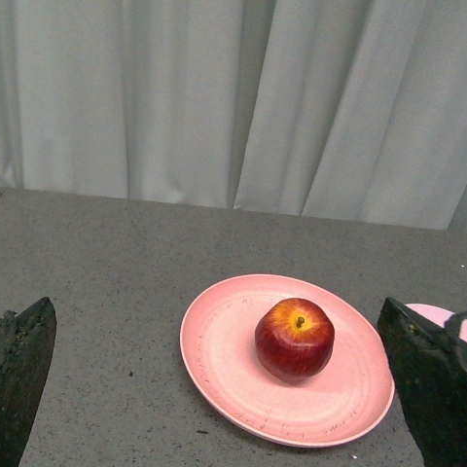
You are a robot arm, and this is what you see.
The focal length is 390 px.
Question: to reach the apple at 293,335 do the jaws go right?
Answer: yes

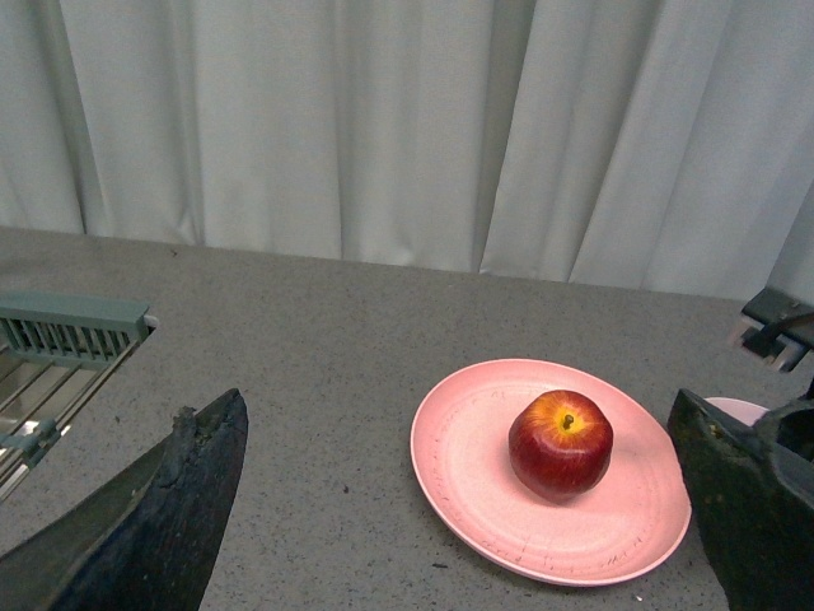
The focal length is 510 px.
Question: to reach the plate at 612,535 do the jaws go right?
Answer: yes

